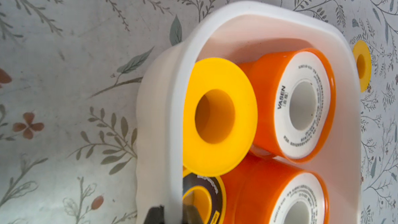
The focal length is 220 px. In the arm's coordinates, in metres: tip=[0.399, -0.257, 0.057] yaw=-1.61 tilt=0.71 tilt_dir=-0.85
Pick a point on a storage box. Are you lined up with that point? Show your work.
Storage box: pixel (254, 12)
Where the gripper would land if lowered straight down: (132, 175)
Error right in the image: about 0.041 m
Error up in the image: about 0.087 m
Image right, in the arm's axes = (cos(yaw), sin(yaw)) = (cos(-1.61), sin(-1.61)) = (-0.039, -0.999)
Image up, in the arm's axes = (-sin(yaw), cos(yaw)) = (0.999, -0.039)
Move = error right * image right + error up * image up = 0.041 * (-0.039, -0.999) + 0.087 * (0.999, -0.039) = (0.085, -0.044) m
Goal = tip + move = (0.399, -0.257) + (0.085, -0.044) = (0.484, -0.301) m
Distance to move = sqrt(0.085^2 + (-0.044)^2) = 0.096 m
Lined up (within 0.02 m)? 0.096 >= 0.02, so no
